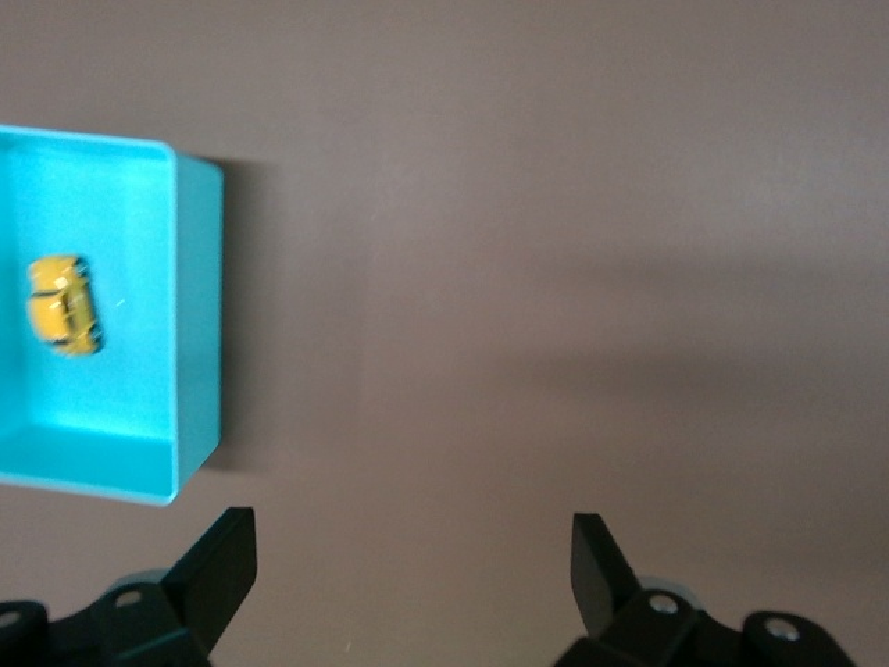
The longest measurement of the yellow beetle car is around 10 cm.
